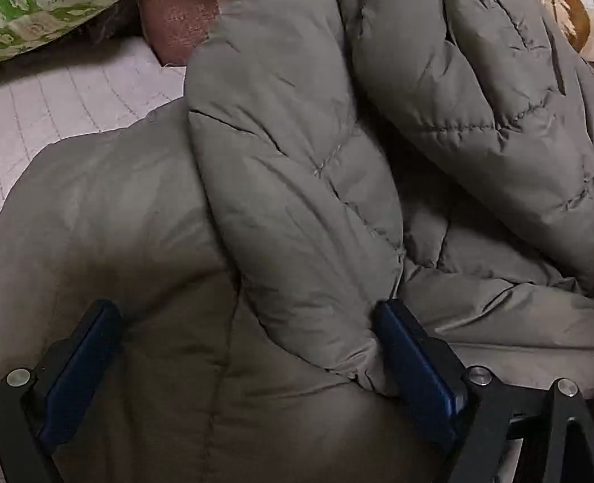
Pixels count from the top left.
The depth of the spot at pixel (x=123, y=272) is 4.1 inches.
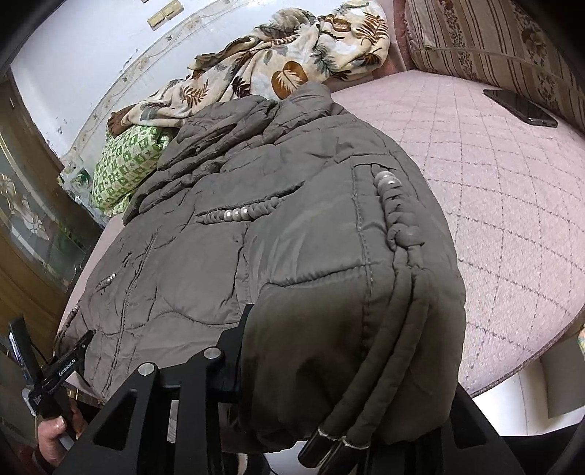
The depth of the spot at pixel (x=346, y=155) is 6.3 inches.
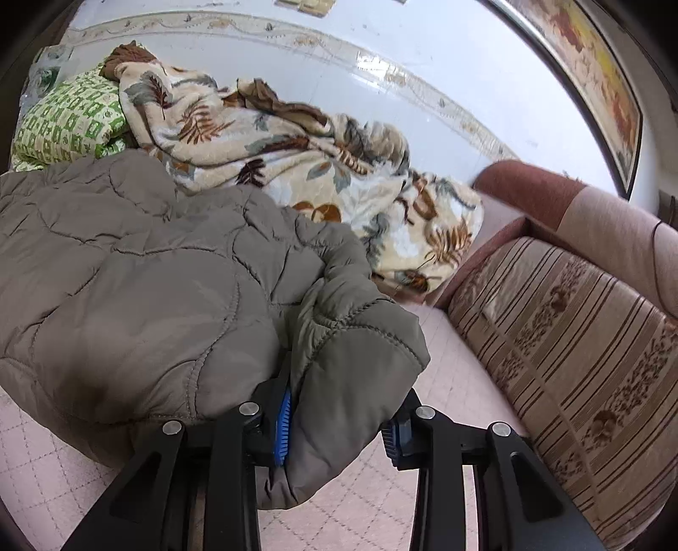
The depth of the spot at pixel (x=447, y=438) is 2.4 inches.
